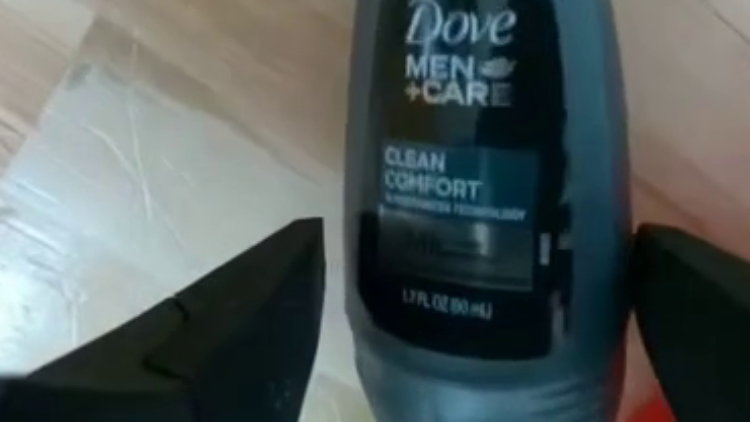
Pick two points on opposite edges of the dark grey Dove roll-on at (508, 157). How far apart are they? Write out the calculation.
Real span ≈ 4.1 cm
Opposite edges: (347, 157), (627, 157)
Apparent span = 627 − 347 = 280 px
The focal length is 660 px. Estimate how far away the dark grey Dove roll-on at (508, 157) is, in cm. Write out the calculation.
Depth = focal length × real span ÷ apparent span = 660 × 4.1 ÷ 280 = 9.7 cm
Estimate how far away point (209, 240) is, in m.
0.134
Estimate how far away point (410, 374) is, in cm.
9.6
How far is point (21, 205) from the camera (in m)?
0.130
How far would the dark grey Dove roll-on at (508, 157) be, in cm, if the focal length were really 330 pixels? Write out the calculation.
Depth = focal length × real span ÷ apparent span = 330 × 4.1 ÷ 280 = 4.8 cm
